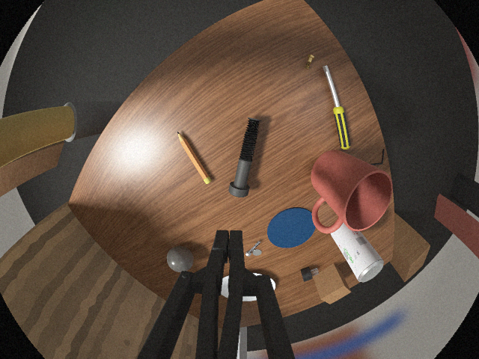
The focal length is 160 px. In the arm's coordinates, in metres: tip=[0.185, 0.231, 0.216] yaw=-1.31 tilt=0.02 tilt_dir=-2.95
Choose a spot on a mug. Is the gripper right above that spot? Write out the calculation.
Mug: pixel (340, 185)
Where the gripper would land: (235, 182)
Offset right in the picture ≈ 0.126 m
Offset up in the picture ≈ 0.022 m
Picture right, in the arm's axes = (cos(yaw), sin(yaw)) = (cos(-1.31), sin(-1.31)) = (0.258, -0.966)
Picture up, in the arm's axes = (-sin(yaw), cos(yaw)) = (0.966, 0.258)
Move = offset right × picture right + offset up × picture up = 0.126 × (0.258, -0.966) + 0.022 × (0.966, 0.258) = (0.054, -0.116) m
New position = tip + move = (0.185, 0.231) + (0.054, -0.116) = (0.239, 0.115) m
Length of the move = √(0.054² + (-0.116)²) = 0.128 m
Lined up (within 0.02 m)? 0.128 ≥ 0.02, so no
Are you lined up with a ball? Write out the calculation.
Ball: pixel (179, 259)
Where the gripper would land: (235, 182)
Offset right in the picture ≈ -0.108 m
Offset up in the picture ≈ -0.149 m
Picture right, in the arm's axes = (cos(yaw), sin(yaw)) = (cos(-1.31), sin(-1.31)) = (0.258, -0.966)
Picture up, in the arm's axes = (-sin(yaw), cos(yaw)) = (0.966, 0.258)
Move = offset right × picture right + offset up × picture up = -0.108 × (0.258, -0.966) + (-0.149) × (0.966, 0.258) = (-0.172, 0.066) m
New position = tip + move = (0.185, 0.231) + (-0.172, 0.066) = (0.013, 0.297) m
Length of the move = √((-0.172)² + 0.066²) = 0.184 m
Lined up (within 0.02 m)? 0.184 ≥ 0.02, so no
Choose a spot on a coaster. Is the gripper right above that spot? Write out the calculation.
Coaster: pixel (290, 227)
Where the gripper would land: (235, 182)
Offset right in the picture ≈ 0.101 m
Offset up in the picture ≈ -0.099 m
Picture right, in the arm's axes = (cos(yaw), sin(yaw)) = (cos(-1.31), sin(-1.31)) = (0.258, -0.966)
Picture up, in the arm's axes = (-sin(yaw), cos(yaw)) = (0.966, 0.258)
Move = offset right × picture right + offset up × picture up = 0.101 × (0.258, -0.966) + (-0.099) × (0.966, 0.258) = (-0.070, -0.123) m
New position = tip + move = (0.185, 0.231) + (-0.070, -0.123) = (0.115, 0.108) m
Length of the move = √((-0.070)² + (-0.123)²) = 0.142 m
Lined up (within 0.02 m)? 0.142 ≥ 0.02, so no
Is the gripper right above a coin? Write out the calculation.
Coin: pixel (257, 252)
Where the gripper would land: (235, 182)
Offset right in the picture ≈ 0.041 m
Offset up in the picture ≈ -0.165 m
Picture right, in the arm's axes = (cos(yaw), sin(yaw)) = (cos(-1.31), sin(-1.31)) = (0.258, -0.966)
Picture up, in the arm's axes = (-sin(yaw), cos(yaw)) = (0.966, 0.258)
Move = offset right × picture right + offset up × picture up = 0.041 × (0.258, -0.966) + (-0.165) × (0.966, 0.258) = (-0.149, -0.082) m
New position = tip + move = (0.185, 0.231) + (-0.149, -0.082) = (0.036, 0.149) m
Length of the move = √((-0.149)² + (-0.082)²) = 0.170 m
Lined up (within 0.02 m)? 0.170 ≥ 0.02, so no
